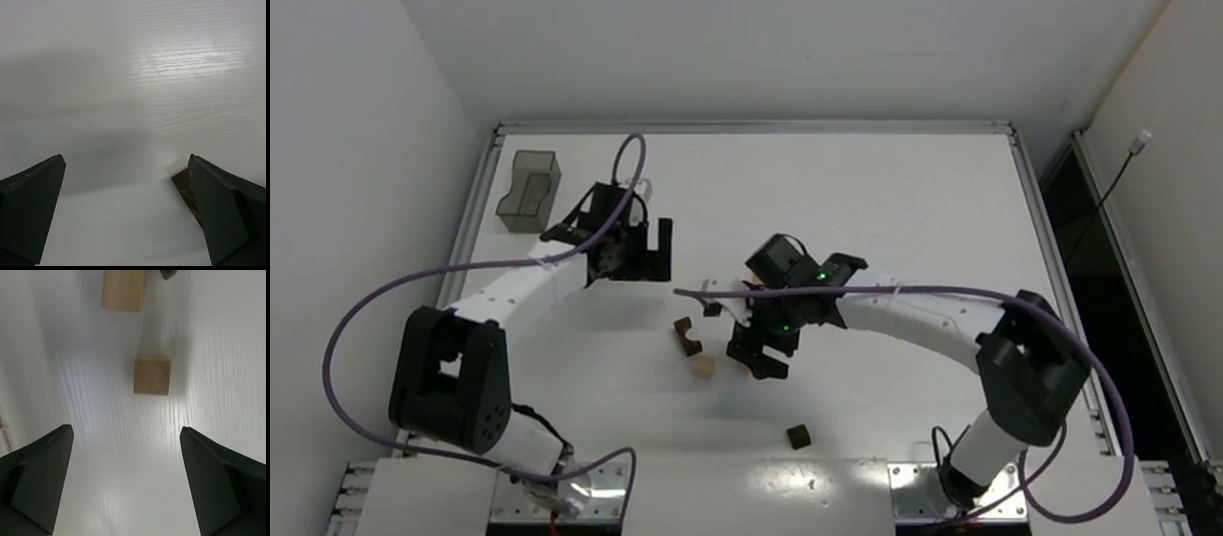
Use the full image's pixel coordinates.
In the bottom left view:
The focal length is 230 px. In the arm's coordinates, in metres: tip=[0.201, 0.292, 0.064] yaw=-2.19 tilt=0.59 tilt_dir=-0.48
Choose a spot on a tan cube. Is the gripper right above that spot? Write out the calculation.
Tan cube: pixel (152, 375)
Spot straight below the gripper: (132, 401)
Error right in the image ≈ 0.019 m
Error up in the image ≈ 0.031 m
Image right, in the arm's axes = (cos(yaw), sin(yaw)) = (cos(-2.19), sin(-2.19)) = (-0.580, -0.814)
Image up, in the arm's axes = (-sin(yaw), cos(yaw)) = (0.814, -0.580)
Move = error right · image right + error up · image up = 0.019 · (-0.580, -0.814) + 0.031 · (0.814, -0.580) = (0.014, -0.033) m
Target = tip + move = (0.201, 0.292) + (0.014, -0.033) = (0.215, 0.259) m
Length of the move = √(0.014² + (-0.033)²) = 0.036 m
Lined up (within 0.02 m)? 0.036 ≥ 0.02, so no
